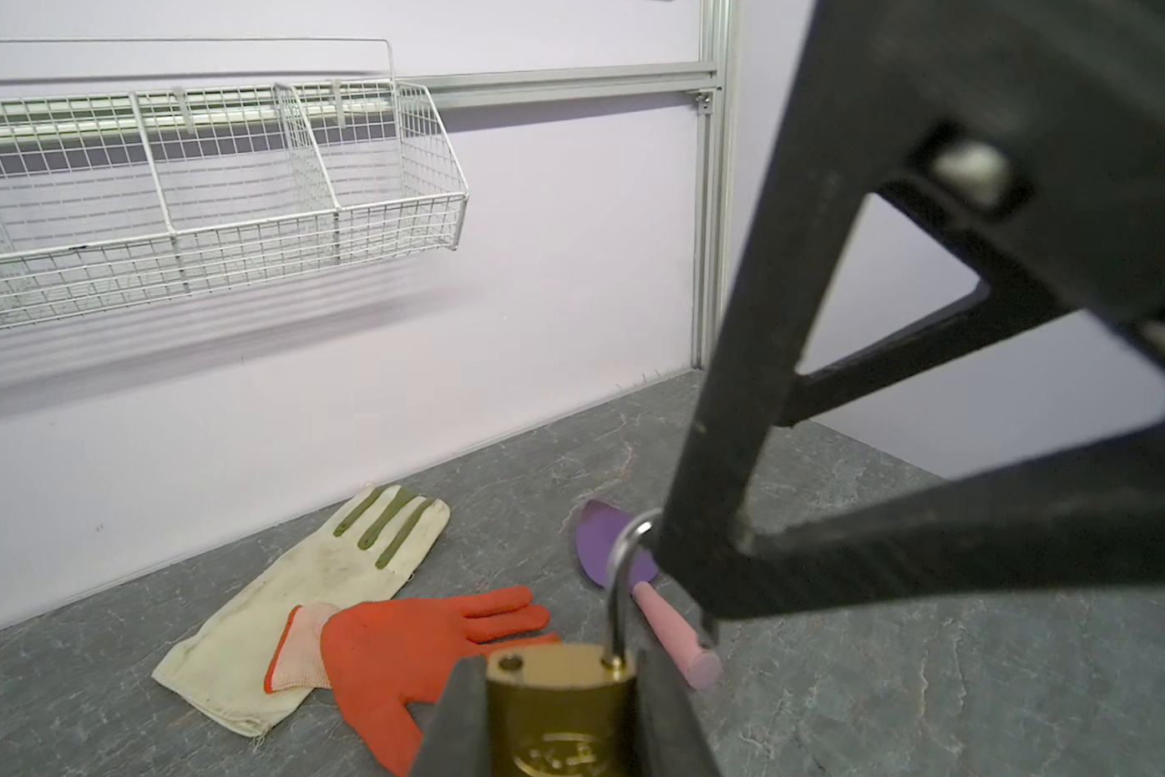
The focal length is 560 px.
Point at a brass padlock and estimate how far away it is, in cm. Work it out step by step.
Position in the image: (559, 690)
Edge pixels: (488, 665), (634, 675)
Apparent size = √((634 - 488)² + (675 - 665)²) = 146 px
Actual size ≈ 2.3 cm
Depth = focal length × actual size / apparent size = 560 × 2.3 / 146 = 8.8 cm
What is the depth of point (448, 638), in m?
0.42
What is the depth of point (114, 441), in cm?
53.4
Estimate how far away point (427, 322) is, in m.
0.67
